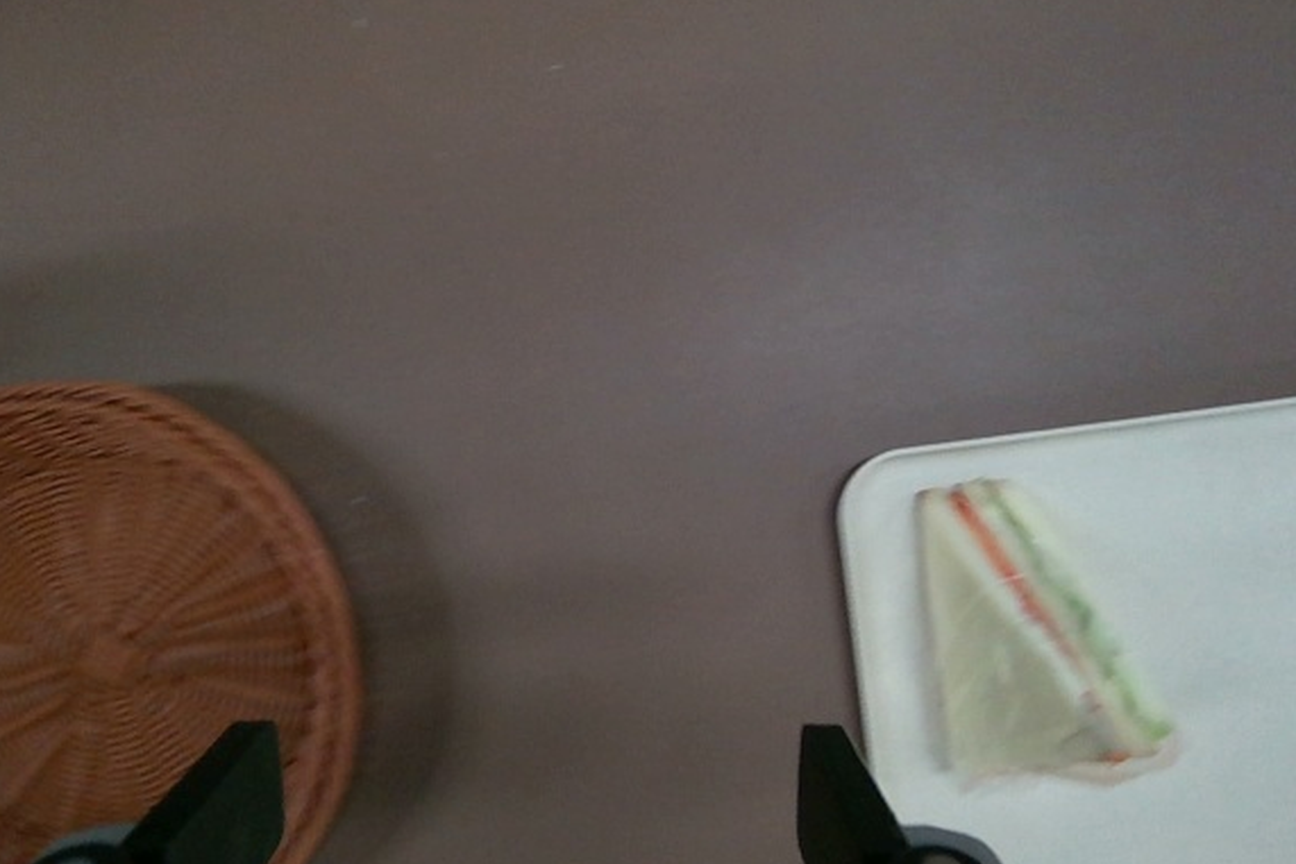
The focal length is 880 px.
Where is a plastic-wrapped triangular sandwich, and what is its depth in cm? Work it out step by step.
Location: (1042, 690)
Endpoints: (1023, 490), (1065, 770)
Apparent span = sqrt((1065 - 1023)^2 + (770 - 490)^2) = 283 px
True span ≈ 14.4 cm
Distance = focal length * true span / apparent span = 880 * 14.4 / 283 = 44.8 cm
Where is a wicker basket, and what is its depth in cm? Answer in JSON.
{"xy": [110, 586], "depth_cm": 46.6}
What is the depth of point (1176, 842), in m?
0.44
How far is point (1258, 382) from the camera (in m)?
0.44
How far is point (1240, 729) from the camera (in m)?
0.44
